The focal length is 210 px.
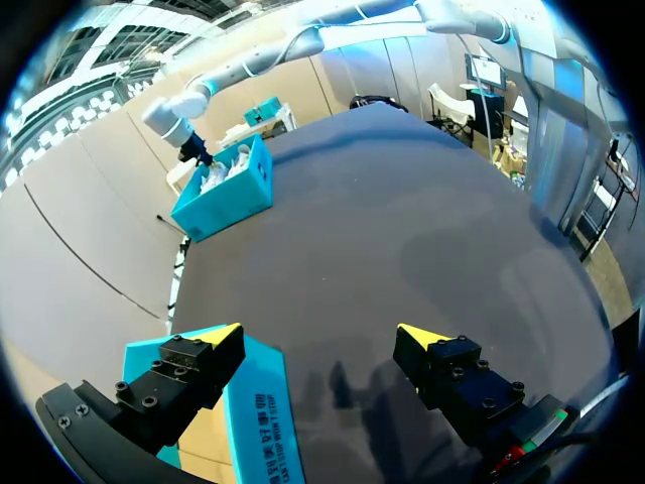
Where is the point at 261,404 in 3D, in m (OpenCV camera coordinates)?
(-0.073, 0.195, 0.205)

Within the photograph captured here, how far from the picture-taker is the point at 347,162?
620mm

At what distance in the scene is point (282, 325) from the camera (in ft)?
1.18

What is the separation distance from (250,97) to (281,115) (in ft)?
2.27

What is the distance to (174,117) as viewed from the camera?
45.3 cm

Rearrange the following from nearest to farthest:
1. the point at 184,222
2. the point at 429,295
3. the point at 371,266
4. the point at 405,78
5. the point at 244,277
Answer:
the point at 429,295 < the point at 371,266 < the point at 244,277 < the point at 184,222 < the point at 405,78

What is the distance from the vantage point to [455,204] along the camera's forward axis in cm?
39.3

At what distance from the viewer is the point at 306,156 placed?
2.419 feet

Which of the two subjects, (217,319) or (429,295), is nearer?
(429,295)

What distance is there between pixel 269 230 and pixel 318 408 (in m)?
0.42

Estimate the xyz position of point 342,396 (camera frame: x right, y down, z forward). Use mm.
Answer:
(31, 215, 252)

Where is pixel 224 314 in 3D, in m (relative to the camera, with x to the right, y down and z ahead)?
(-0.208, 0.144, 0.414)

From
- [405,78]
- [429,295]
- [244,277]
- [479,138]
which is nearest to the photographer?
[429,295]

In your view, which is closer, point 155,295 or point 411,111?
point 155,295

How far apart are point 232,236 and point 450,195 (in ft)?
1.91

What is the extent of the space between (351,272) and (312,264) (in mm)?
82

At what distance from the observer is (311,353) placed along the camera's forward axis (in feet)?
1.02

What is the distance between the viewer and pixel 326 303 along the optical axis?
359 mm

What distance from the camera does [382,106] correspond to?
912 mm

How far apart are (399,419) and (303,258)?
34.5 cm

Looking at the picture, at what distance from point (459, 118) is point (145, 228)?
3087 mm

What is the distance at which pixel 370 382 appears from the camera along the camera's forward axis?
0.833ft
